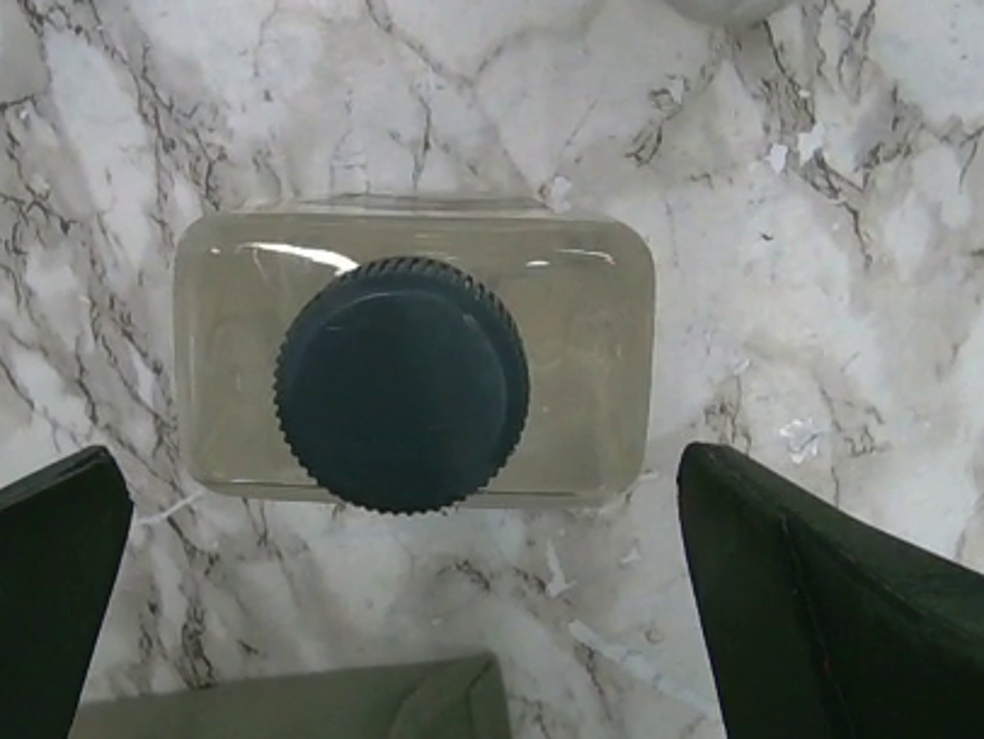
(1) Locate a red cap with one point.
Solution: I can't answer that: there isn't a red cap in the photo.
